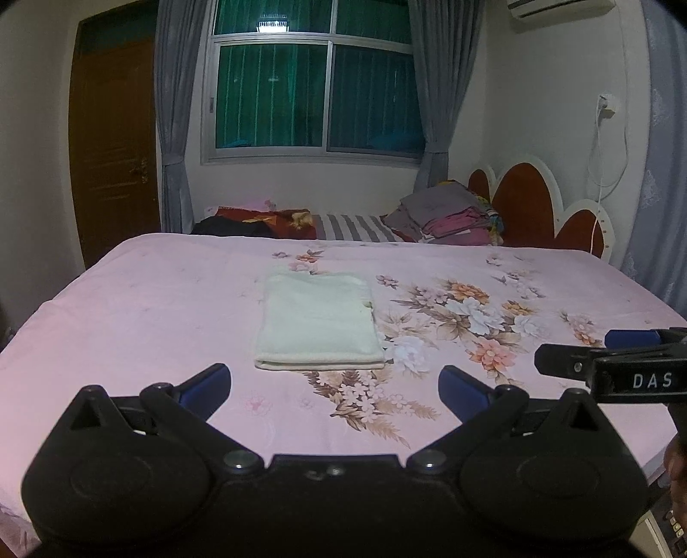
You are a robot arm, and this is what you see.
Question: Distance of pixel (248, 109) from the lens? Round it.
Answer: 192 centimetres

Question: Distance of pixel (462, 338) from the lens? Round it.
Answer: 50 centimetres

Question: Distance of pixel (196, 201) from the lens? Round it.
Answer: 208 centimetres

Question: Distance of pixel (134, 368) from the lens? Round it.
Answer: 37 centimetres

